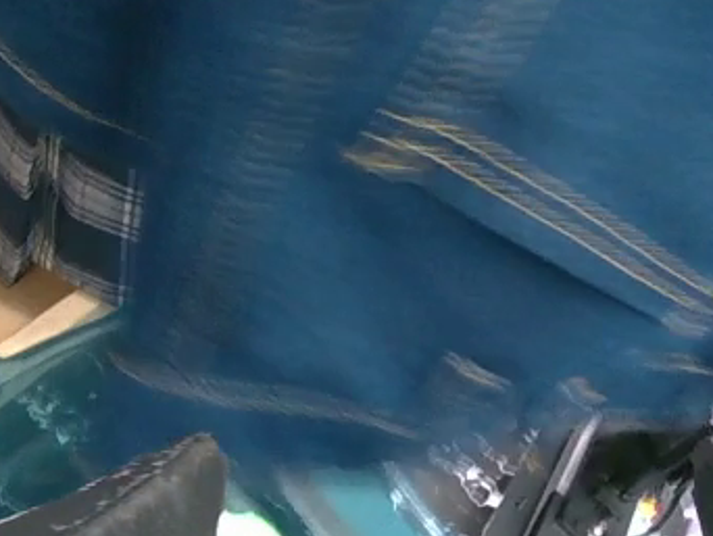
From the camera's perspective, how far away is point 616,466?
2.381 feet

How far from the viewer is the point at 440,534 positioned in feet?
1.74

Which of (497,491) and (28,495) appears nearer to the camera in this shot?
(28,495)

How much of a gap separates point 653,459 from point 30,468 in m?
0.51

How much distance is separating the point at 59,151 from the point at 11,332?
0.15m

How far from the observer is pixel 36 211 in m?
0.50

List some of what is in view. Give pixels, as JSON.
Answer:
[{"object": "skirt", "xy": [532, 126]}]

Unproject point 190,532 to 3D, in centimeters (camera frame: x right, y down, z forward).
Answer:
(-2.7, 4.3, 13.2)

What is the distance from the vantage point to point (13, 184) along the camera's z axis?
1.580 ft

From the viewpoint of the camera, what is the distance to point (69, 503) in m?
0.11

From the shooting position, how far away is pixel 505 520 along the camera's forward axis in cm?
65.8

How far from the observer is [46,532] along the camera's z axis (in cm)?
9.8

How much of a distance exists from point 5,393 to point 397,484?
0.792 feet

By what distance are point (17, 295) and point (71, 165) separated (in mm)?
143

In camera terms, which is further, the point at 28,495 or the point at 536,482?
the point at 536,482

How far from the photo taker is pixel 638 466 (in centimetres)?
70.9

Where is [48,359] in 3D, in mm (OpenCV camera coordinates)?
(-169, 52, 474)
